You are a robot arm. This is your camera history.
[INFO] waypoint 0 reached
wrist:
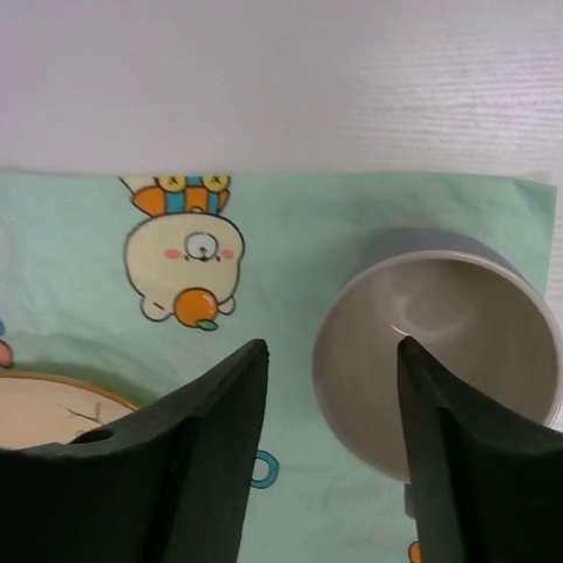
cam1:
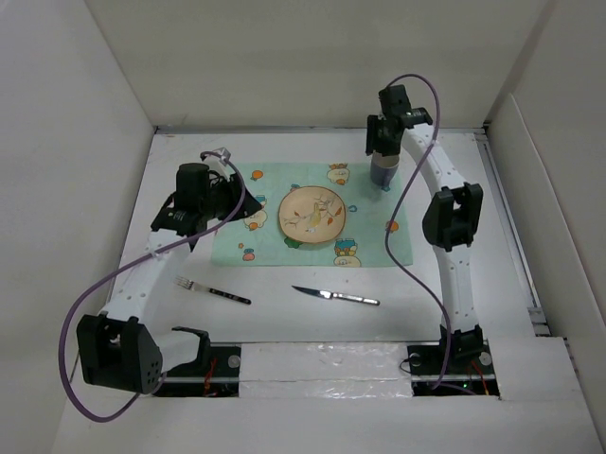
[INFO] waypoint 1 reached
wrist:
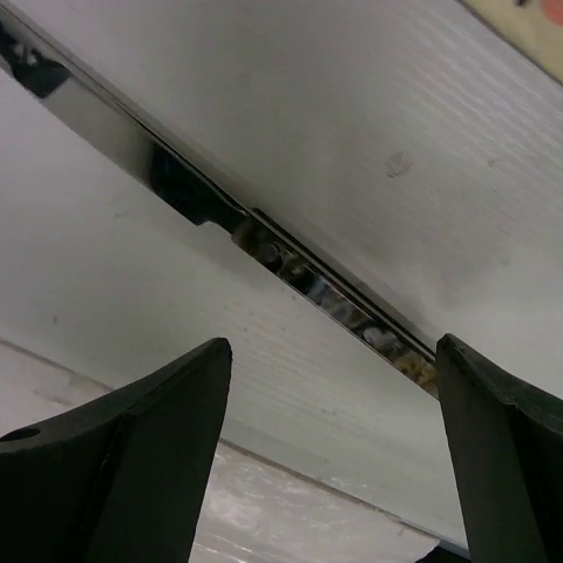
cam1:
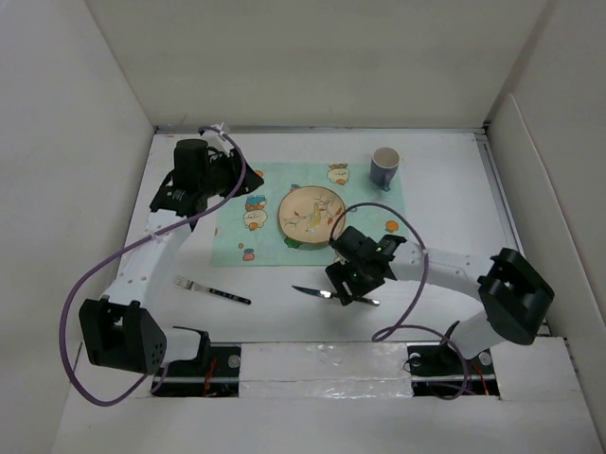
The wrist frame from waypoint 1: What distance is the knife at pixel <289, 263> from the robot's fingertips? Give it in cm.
3.1 cm

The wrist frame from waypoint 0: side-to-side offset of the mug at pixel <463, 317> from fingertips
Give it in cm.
right: 6.5 cm

